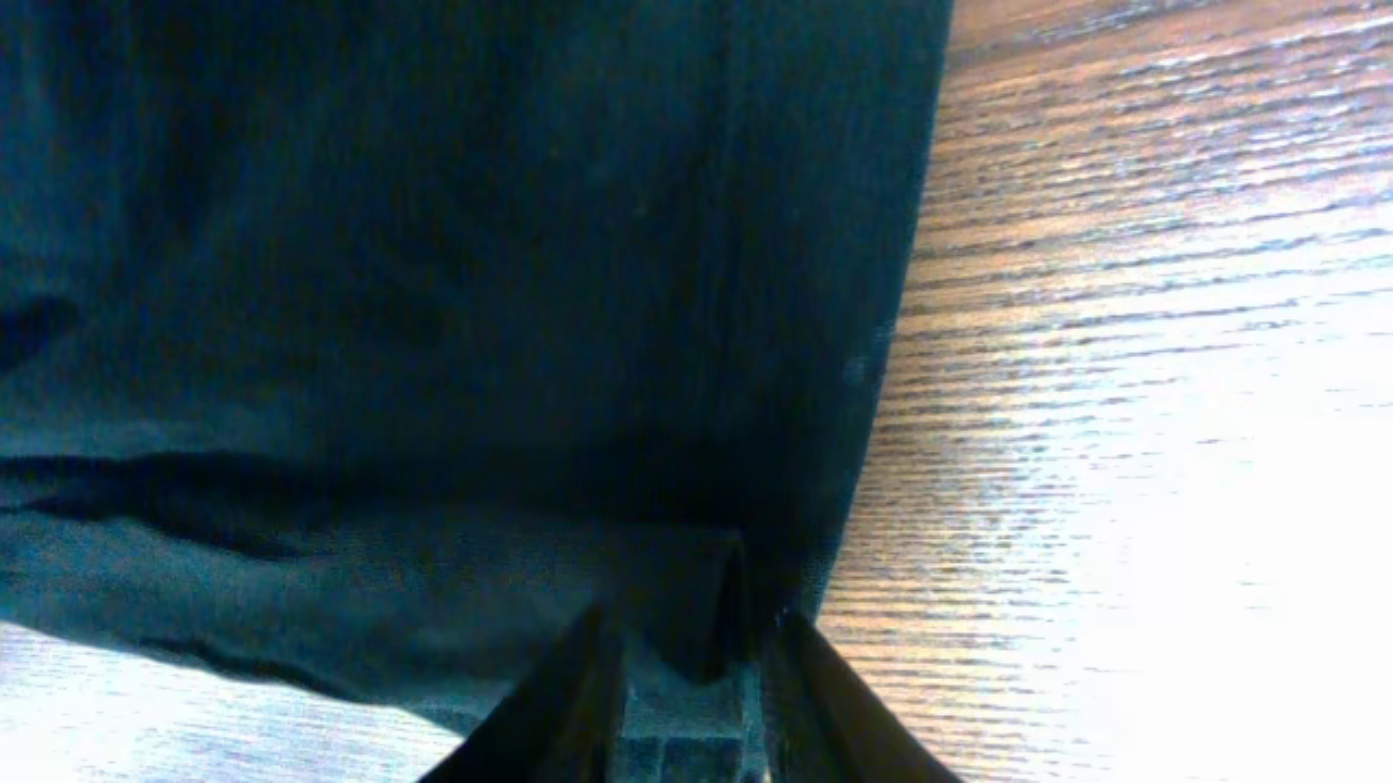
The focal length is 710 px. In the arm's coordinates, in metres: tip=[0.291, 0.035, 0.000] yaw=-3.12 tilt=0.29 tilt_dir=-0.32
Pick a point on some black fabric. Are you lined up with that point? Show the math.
Black fabric: at (451, 281)
Going straight down, the gripper lands at: (704, 613)
Offset right in the image ≈ -0.036 m
Offset up in the image ≈ 0.046 m
Image right, in the arm's axes = (cos(yaw), sin(yaw)) = (cos(-3.12), sin(-3.12)) = (-1.000, -0.022)
Image up, in the arm's axes = (-sin(yaw), cos(yaw)) = (0.022, -1.000)
Move = offset right · image right + offset up · image up = -0.036 · (-1.000, -0.022) + 0.046 · (0.022, -1.000) = (0.037, -0.045) m
Target = tip + move = (0.291, 0.035) + (0.037, -0.045) = (0.328, -0.010) m
Distance to move = √(0.037² + (-0.045)²) = 0.058 m
Lined up (within 0.02 m)? 0.058 ≥ 0.02, so no
